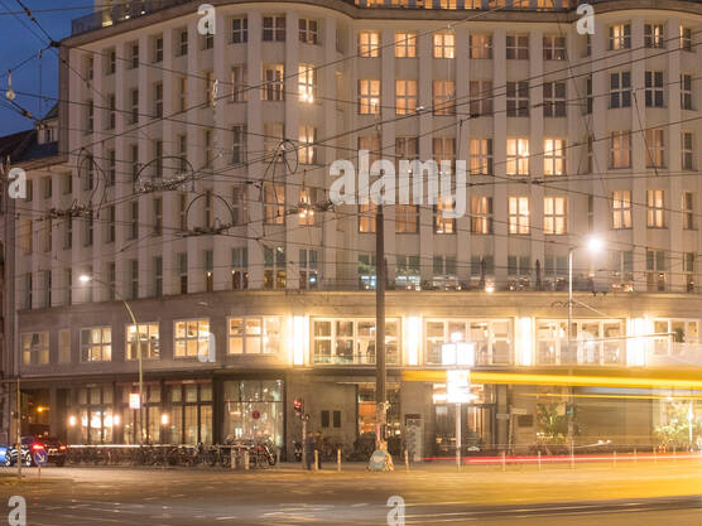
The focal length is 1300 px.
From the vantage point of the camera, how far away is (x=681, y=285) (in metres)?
60.3

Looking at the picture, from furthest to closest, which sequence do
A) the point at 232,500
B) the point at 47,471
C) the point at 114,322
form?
the point at 114,322 > the point at 47,471 > the point at 232,500

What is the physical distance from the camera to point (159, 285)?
208 feet

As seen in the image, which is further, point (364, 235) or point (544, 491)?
point (364, 235)

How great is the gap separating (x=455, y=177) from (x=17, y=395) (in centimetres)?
2632

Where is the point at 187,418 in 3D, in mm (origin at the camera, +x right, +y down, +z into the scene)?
(-7851, 7464, 62910)

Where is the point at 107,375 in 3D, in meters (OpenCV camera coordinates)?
(-12.10, 5.59, 65.32)

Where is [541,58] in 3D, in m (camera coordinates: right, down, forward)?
(9.17, -9.87, 62.20)

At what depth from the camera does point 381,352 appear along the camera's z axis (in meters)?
46.6

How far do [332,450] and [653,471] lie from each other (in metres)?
30.2

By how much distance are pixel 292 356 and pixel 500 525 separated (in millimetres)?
38167

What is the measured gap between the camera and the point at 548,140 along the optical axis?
61.9m

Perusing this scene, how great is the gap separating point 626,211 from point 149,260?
23.1 meters

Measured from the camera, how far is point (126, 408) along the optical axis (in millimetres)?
65561

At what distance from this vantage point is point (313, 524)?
76.2 ft

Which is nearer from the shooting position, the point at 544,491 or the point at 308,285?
the point at 544,491

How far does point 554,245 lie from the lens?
201ft

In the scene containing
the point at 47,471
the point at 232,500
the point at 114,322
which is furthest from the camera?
the point at 114,322

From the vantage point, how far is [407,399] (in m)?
57.1

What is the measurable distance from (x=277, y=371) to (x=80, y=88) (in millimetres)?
19731

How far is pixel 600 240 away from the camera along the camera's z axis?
6011 cm

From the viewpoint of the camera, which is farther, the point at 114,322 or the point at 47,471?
the point at 114,322

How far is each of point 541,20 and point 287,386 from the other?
21214 mm
